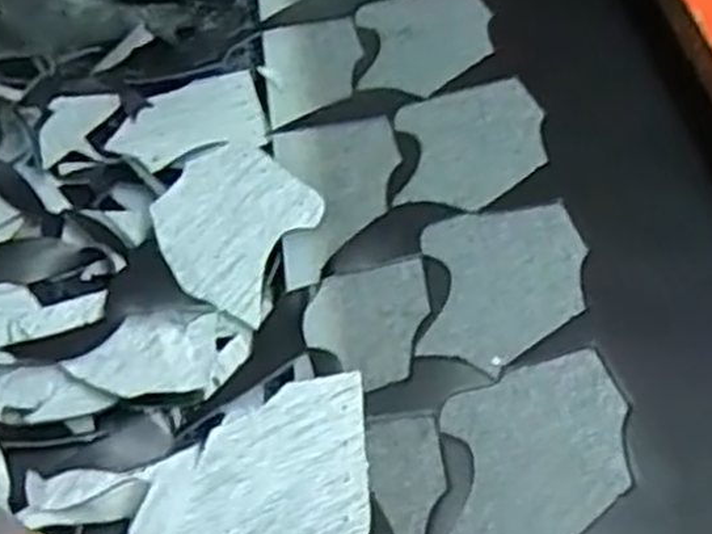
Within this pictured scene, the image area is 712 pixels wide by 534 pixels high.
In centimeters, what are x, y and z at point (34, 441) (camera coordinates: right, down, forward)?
(-16.2, 8.8, 45.4)

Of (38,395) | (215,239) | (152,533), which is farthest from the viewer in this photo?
(215,239)

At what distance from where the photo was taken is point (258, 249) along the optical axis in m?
0.54

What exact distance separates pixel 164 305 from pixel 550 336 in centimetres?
22.0

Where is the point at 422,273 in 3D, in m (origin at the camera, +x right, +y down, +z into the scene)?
(0.040, 0.004, 0.529)

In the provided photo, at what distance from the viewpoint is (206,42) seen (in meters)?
0.69

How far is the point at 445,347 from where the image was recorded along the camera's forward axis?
0.49 metres

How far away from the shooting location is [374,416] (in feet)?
1.52

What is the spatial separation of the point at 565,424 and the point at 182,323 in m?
0.22

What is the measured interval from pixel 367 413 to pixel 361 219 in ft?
0.45

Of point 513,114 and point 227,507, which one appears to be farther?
point 513,114

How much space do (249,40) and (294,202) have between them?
0.18 m

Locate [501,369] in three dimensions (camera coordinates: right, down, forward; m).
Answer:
(0.081, 0.057, 0.488)

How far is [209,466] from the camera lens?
45.4cm

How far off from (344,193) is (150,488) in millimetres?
225

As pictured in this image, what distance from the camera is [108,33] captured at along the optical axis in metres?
0.64

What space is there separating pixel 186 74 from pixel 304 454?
1.083ft

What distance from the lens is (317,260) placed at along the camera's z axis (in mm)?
520

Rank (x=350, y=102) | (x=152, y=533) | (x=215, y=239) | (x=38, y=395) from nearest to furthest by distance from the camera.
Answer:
(x=152, y=533) < (x=38, y=395) < (x=215, y=239) < (x=350, y=102)

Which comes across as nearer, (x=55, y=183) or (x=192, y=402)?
(x=192, y=402)

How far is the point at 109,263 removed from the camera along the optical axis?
1.748 feet

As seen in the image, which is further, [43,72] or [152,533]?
[43,72]

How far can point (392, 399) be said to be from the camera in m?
0.47
